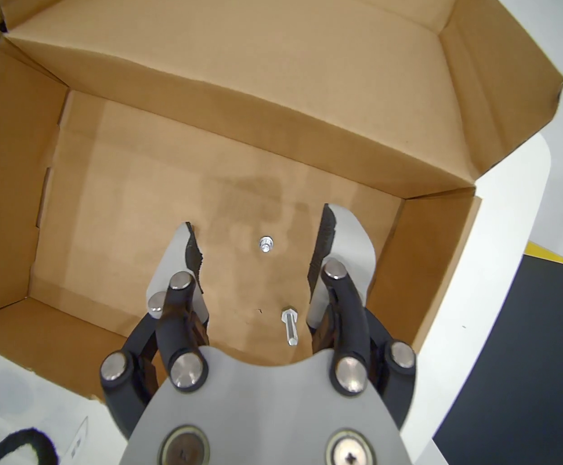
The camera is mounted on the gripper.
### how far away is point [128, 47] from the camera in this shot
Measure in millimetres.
About 107 millimetres

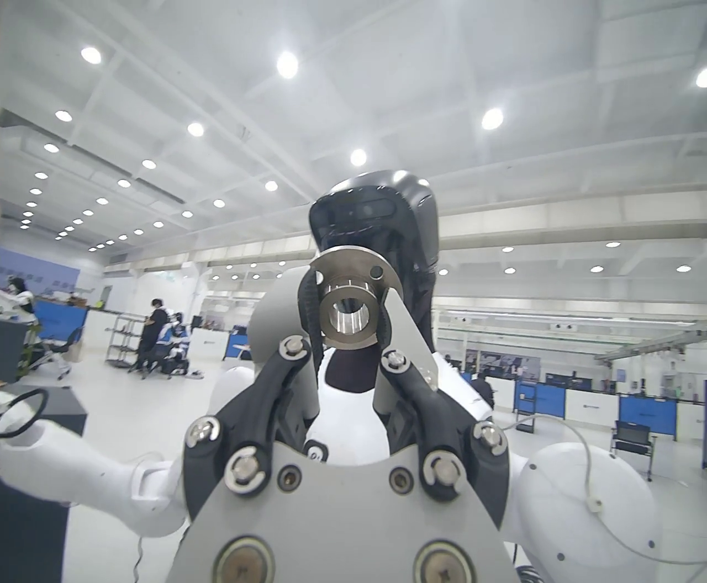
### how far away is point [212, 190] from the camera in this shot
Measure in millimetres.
About 6232 millimetres

